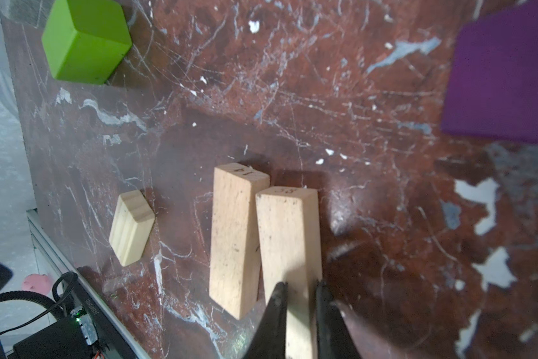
To slide the purple block seen at [532, 84] horizontally in the image until it touches the lime-green brick seen at [85, 36], which way does the purple block seen at [532, 84] move, left or right?
A: left
B: right
A
Starting from the centre of the picture, which direction leads away from the purple block seen at [532, 84], left or right?
A: left
B: right
A
If the arm jogs its gripper a bit to the left in the camera image, does that move it toward or away from the lime-green brick seen at [85, 36]?
A: toward
B: away from
A
